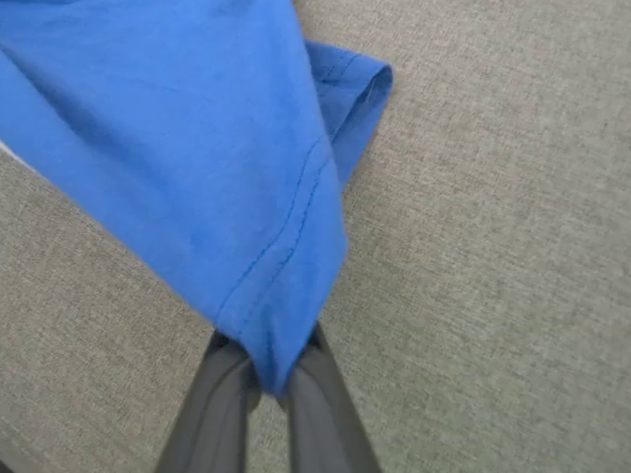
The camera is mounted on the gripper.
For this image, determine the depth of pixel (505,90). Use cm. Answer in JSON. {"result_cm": 18.9}
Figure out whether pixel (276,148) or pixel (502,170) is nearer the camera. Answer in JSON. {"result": "pixel (276,148)"}
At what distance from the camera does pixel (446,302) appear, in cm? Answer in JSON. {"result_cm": 15.9}
